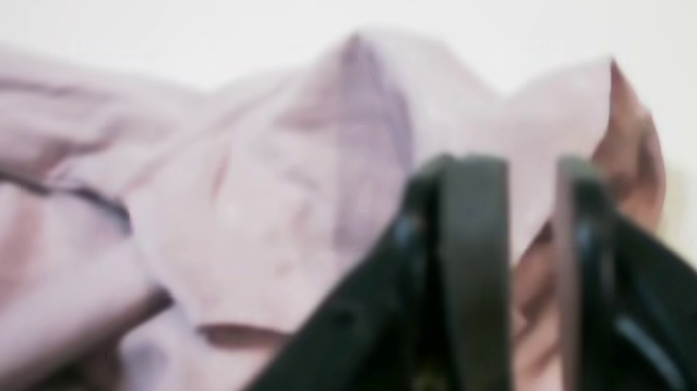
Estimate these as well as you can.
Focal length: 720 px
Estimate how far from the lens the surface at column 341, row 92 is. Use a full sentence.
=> The distance from the camera to the surface at column 341, row 92 is 264 mm.
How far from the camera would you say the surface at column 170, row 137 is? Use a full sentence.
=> The depth of the surface at column 170, row 137 is 270 mm.
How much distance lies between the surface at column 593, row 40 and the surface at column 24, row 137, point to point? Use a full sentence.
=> The surface at column 593, row 40 and the surface at column 24, row 137 are 220 mm apart.
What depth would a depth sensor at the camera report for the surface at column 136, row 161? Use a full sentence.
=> The surface at column 136, row 161 is at a depth of 264 mm.
